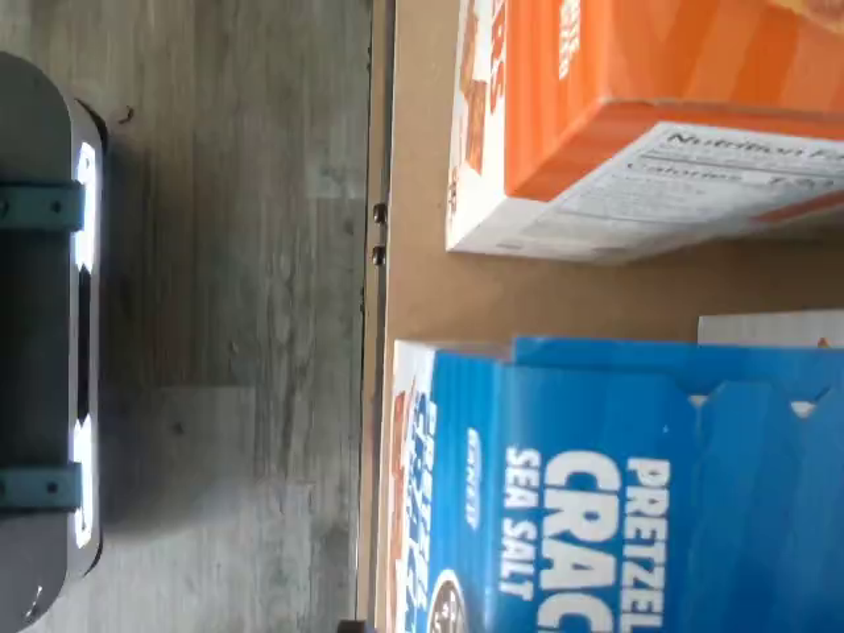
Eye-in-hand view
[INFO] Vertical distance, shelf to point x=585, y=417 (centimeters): 21
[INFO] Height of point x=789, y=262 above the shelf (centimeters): 0
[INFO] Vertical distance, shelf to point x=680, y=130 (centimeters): 20
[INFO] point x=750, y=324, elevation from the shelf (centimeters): 4
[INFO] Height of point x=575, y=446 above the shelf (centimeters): 21
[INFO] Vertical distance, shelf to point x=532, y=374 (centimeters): 21
